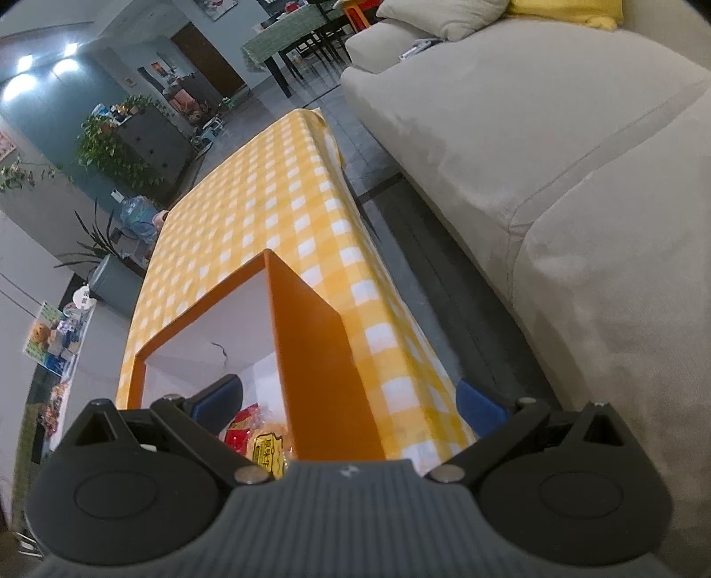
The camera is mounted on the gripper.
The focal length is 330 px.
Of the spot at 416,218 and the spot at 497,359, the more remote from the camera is the spot at 416,218.
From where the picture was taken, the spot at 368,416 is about 26.2 cm away.
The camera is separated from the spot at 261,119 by 281.6 cm.
